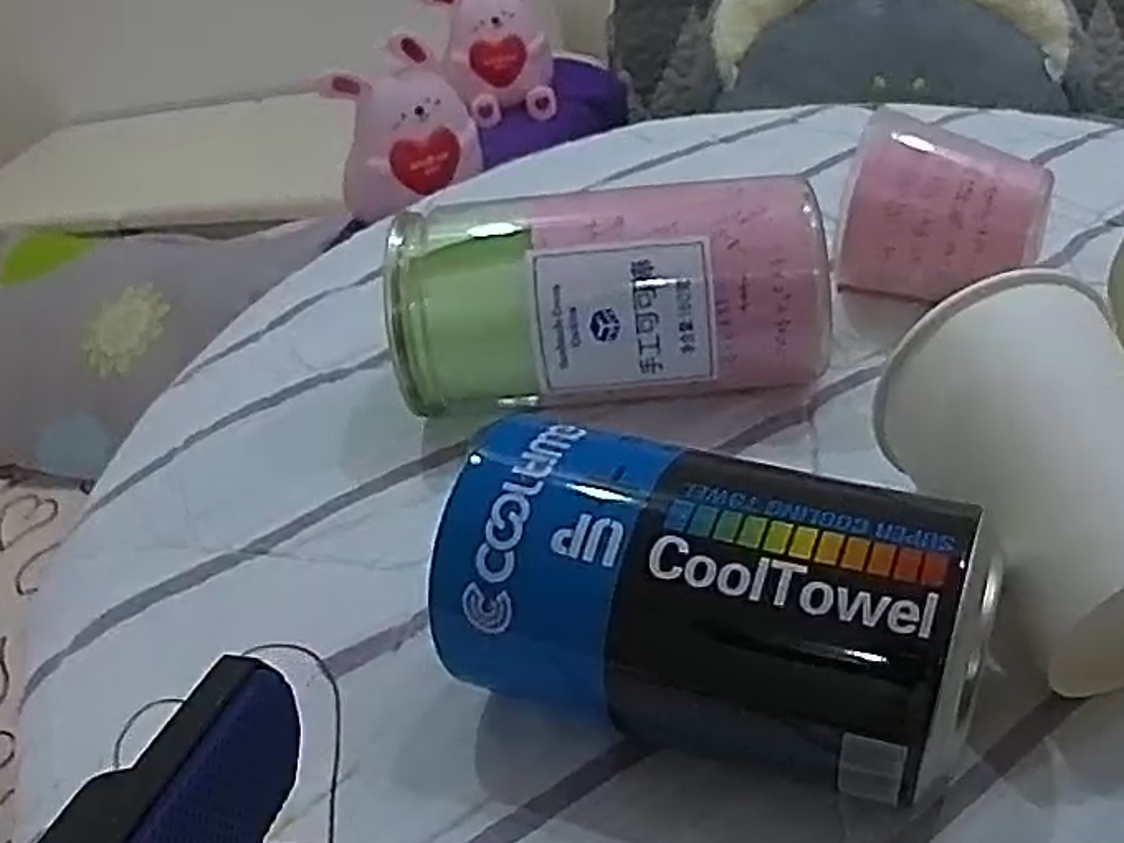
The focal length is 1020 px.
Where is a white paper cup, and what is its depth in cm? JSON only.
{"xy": [1048, 475], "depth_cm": 21.4}
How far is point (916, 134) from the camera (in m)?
0.344
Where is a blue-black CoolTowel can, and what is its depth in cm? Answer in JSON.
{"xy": [718, 607], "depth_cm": 18.6}
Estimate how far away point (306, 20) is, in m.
1.376
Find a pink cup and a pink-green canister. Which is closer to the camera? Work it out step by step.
Pink cup: pixel (941, 210), depth ≈ 33.5 cm
Pink-green canister: pixel (610, 309), depth ≈ 29.5 cm
Comparison: 29.5 < 33.5
Closer to the camera: pink-green canister
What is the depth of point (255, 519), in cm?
29.0
